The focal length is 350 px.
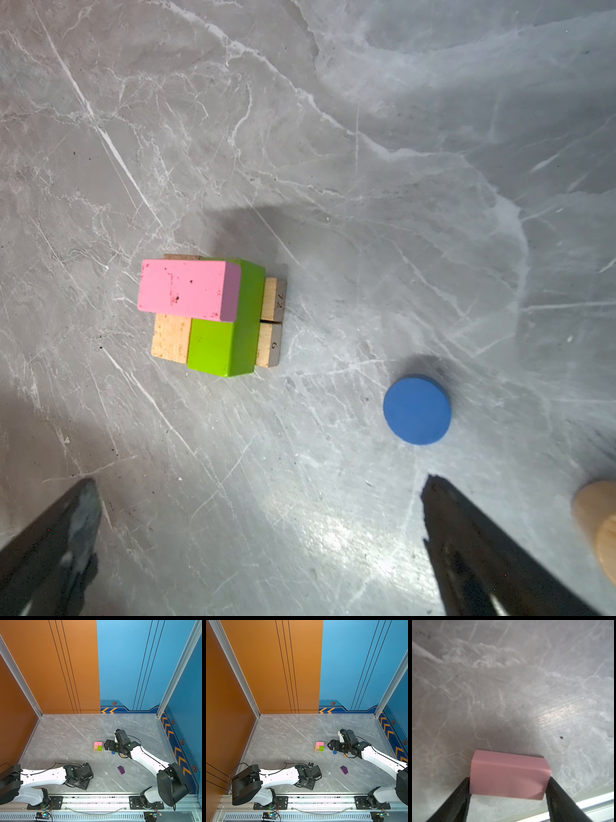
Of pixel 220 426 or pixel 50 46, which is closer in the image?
pixel 220 426

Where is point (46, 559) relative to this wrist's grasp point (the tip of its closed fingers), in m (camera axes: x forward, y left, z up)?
(-0.029, 0.040, -0.001)

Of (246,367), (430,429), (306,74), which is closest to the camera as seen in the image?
(430,429)

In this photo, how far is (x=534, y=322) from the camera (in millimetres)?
175

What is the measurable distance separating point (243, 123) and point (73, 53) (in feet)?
0.82

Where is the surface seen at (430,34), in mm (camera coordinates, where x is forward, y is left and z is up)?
(198, -67, 142)

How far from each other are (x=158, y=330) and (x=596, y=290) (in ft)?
0.72

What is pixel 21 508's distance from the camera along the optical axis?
1.025ft

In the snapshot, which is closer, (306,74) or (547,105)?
(547,105)

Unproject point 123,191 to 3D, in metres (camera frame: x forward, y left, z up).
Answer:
(0.283, 0.163, 0.095)

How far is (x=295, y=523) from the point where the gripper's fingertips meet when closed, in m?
0.14

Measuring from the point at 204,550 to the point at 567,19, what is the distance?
13.64 inches

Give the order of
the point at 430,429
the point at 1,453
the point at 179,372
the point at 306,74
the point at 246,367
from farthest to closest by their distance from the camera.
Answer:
the point at 1,453 → the point at 179,372 → the point at 306,74 → the point at 246,367 → the point at 430,429

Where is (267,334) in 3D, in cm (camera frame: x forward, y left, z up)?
(20.7, 2.5, -1.5)

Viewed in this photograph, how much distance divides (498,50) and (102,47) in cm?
34.0

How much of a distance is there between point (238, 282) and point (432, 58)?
0.16 meters

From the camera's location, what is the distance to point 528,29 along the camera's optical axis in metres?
0.18

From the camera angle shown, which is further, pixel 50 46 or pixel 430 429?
pixel 50 46

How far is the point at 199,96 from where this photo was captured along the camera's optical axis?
257mm

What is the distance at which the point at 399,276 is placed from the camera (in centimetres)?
19.7

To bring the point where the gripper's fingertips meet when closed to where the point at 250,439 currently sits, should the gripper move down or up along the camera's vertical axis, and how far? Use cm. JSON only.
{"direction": "down", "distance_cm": 3.2}

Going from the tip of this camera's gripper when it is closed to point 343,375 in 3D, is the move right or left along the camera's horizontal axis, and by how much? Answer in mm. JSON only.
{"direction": "right", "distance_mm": 33}

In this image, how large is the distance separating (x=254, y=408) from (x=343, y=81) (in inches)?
7.93

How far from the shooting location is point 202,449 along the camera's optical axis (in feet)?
0.78

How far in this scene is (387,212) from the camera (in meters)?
0.20

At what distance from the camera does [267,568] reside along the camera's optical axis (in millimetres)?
215

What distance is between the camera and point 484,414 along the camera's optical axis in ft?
0.59
